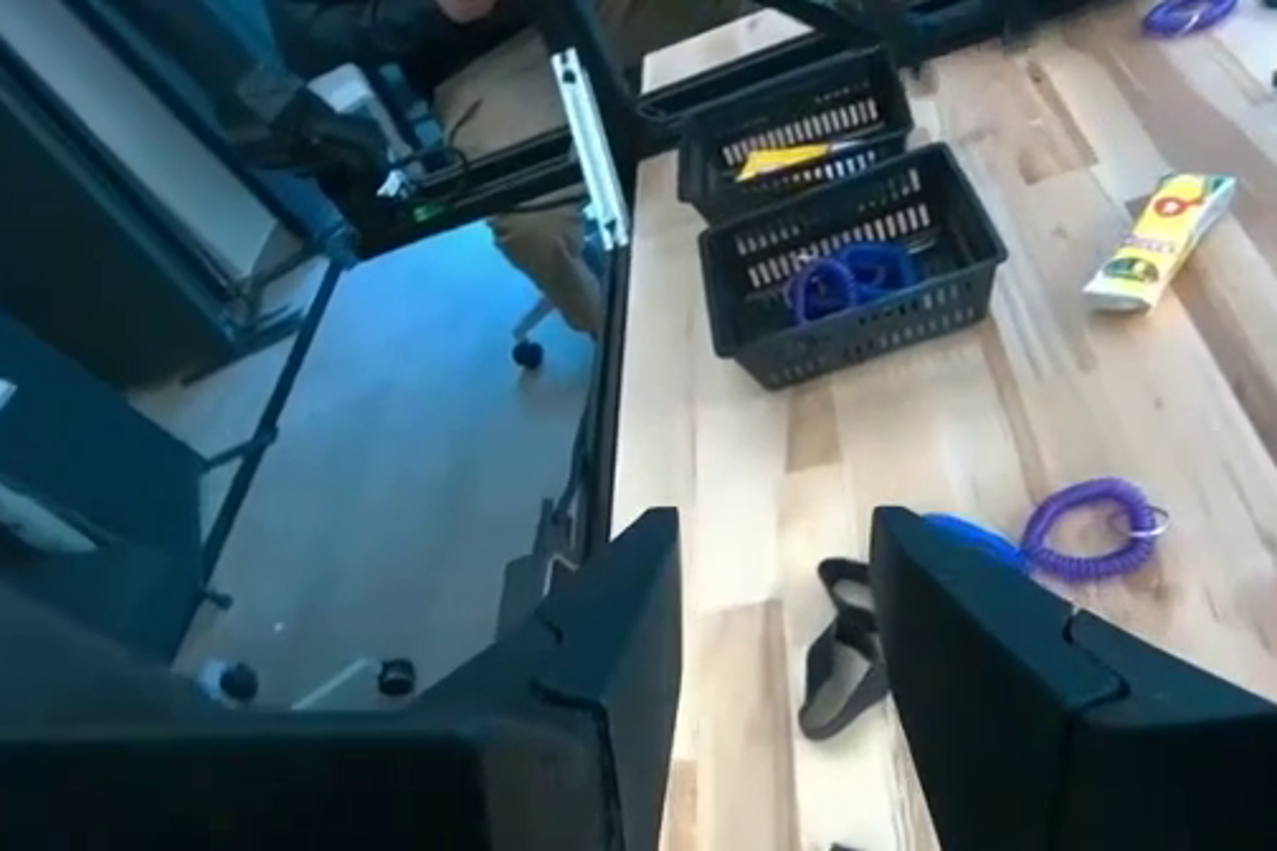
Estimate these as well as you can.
Input: Scanning upward from the bottom edge of the image, which of the yellow packet at (1189, 203) or the purple coil at (1116, 492) do you hit last?
Output: The yellow packet
Input: If one sentence says the yellow packet at (1189, 203) is not left of centre and another says the yellow packet at (1189, 203) is not right of centre, which sentence is correct, the second or the first?
Output: The first
